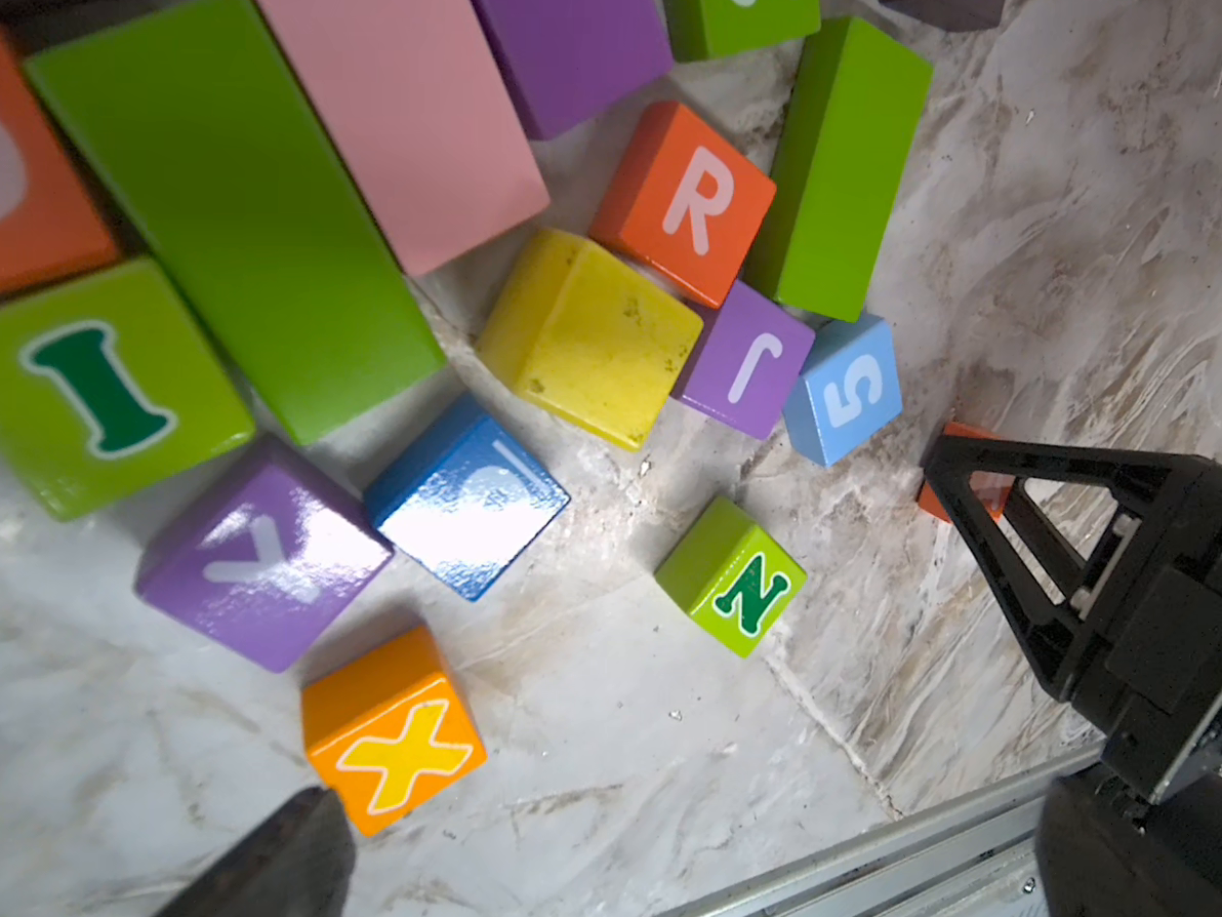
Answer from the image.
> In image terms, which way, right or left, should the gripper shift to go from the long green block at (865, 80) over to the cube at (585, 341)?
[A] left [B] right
A
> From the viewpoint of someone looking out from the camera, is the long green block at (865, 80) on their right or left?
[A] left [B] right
B
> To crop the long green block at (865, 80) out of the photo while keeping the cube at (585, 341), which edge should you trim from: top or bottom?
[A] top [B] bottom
A
